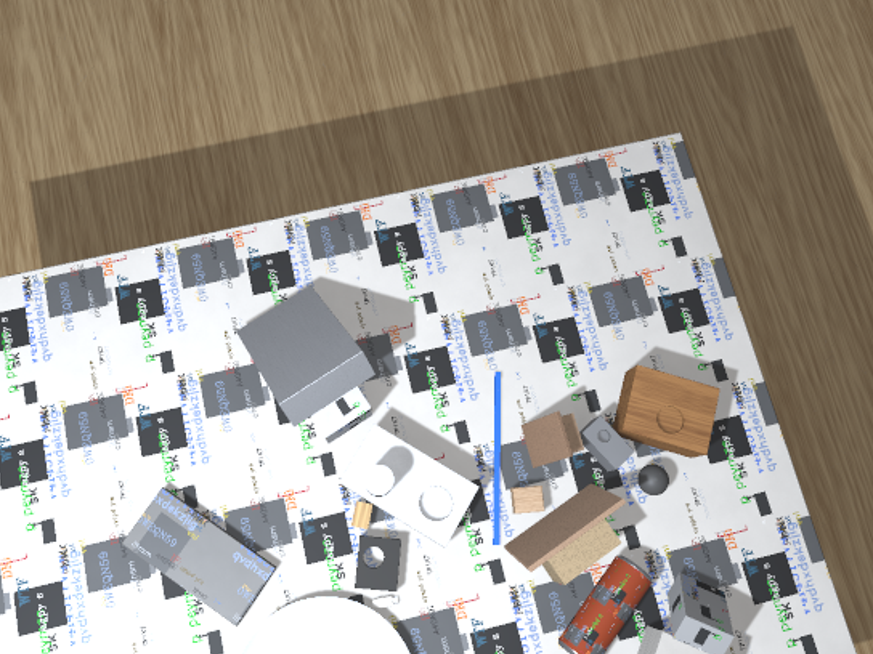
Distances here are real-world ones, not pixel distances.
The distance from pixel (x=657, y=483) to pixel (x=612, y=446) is 74 millimetres.
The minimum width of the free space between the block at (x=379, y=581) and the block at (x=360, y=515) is 8 millimetres.
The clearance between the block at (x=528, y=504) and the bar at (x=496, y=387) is 14 millimetres.
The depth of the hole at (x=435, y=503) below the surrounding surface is 10 millimetres.
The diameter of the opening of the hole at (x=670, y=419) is 36 millimetres.
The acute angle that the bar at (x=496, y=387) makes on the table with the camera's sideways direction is 88 degrees.
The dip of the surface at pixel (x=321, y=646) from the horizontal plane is 0 degrees.
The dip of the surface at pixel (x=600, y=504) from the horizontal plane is 74 degrees.
